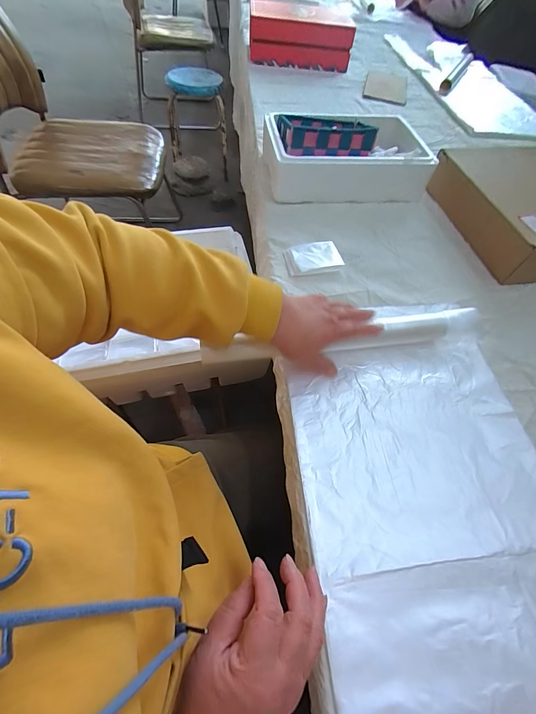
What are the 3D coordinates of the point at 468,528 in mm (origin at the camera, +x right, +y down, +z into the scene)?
(220, 189, 352)

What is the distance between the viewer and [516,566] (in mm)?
337

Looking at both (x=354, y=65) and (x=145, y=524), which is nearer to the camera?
(x=145, y=524)

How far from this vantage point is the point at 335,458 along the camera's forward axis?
1.267ft

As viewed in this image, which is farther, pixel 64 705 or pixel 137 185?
pixel 137 185

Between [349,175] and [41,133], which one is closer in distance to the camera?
[349,175]

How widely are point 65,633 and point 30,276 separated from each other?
0.218m

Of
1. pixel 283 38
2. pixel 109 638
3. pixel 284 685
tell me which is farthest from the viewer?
pixel 283 38

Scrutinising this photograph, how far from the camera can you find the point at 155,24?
1545 mm

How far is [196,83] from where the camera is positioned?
53.21 inches

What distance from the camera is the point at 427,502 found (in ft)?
1.196

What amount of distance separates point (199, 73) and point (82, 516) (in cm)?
176.9

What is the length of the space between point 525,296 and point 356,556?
1.698ft

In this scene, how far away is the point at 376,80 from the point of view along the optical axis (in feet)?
3.242

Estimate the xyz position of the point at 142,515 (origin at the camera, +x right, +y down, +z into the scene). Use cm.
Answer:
(-10.0, 12.6, 25.5)

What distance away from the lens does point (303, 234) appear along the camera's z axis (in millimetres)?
600

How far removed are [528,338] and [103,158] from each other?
3.973 feet

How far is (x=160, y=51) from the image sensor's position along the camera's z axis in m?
1.555

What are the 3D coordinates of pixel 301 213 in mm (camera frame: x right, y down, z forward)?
(67, -286, 640)

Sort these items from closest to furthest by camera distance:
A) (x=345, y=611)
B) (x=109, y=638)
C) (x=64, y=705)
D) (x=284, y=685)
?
(x=64, y=705), (x=109, y=638), (x=284, y=685), (x=345, y=611)

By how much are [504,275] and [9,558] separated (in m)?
0.709

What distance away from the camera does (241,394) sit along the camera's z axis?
1008mm
